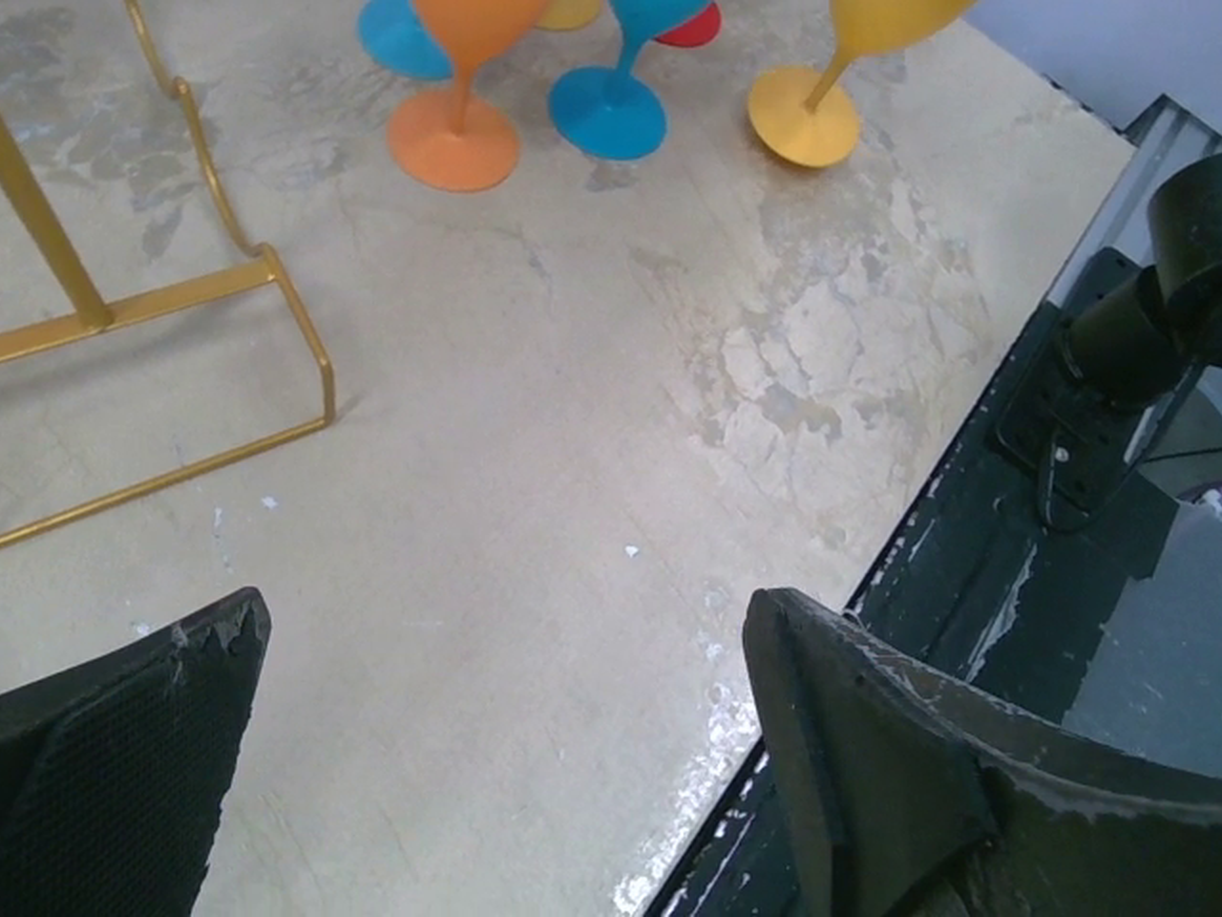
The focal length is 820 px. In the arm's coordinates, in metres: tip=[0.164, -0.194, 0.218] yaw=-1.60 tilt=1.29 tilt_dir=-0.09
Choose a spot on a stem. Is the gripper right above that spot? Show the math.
Stem: at (837, 62)
Spot straight below the gripper: (439, 749)
Offset right in the image ≈ 0.196 m
Offset up in the image ≈ 0.370 m
Image right, in the arm's axes = (cos(yaw), sin(yaw)) = (cos(-1.60), sin(-1.60)) = (-0.029, -1.000)
Image up, in the arm's axes = (-sin(yaw), cos(yaw)) = (1.000, -0.029)
Move = offset right × image right + offset up × image up = 0.196 × (-0.029, -1.000) + 0.370 × (1.000, -0.029) = (0.364, -0.207) m
Target = tip + move = (0.164, -0.194) + (0.364, -0.207) = (0.528, -0.401) m
Length of the move = √(0.364² + (-0.207)²) = 0.419 m
Lined up (within 0.02 m)? 0.419 ≥ 0.02, so no
